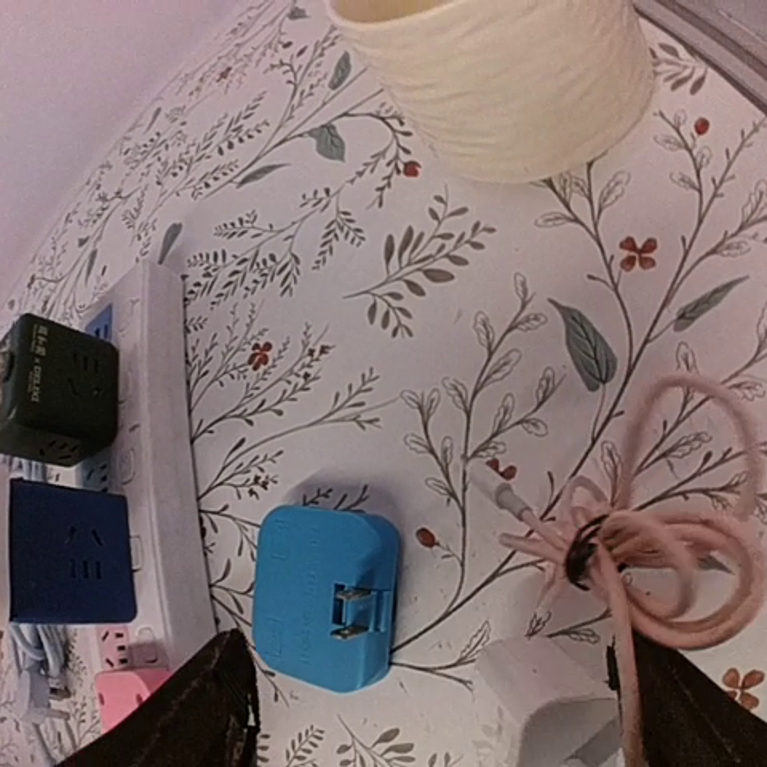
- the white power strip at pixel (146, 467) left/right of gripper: Left
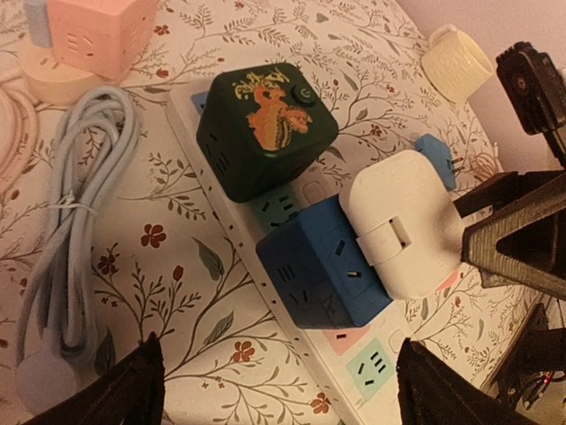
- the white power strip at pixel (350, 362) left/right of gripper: Right
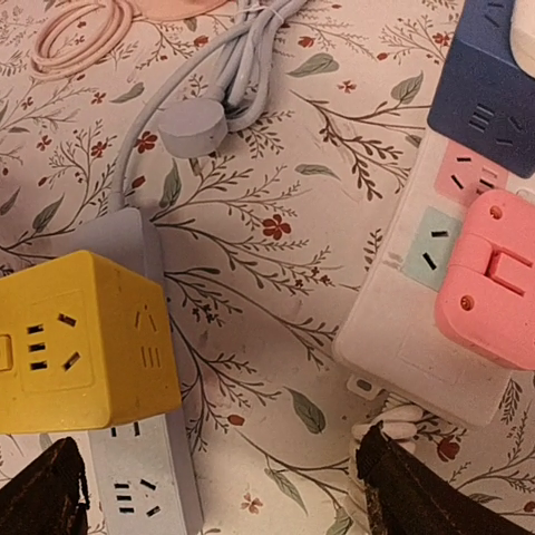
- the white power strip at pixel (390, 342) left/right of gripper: Right
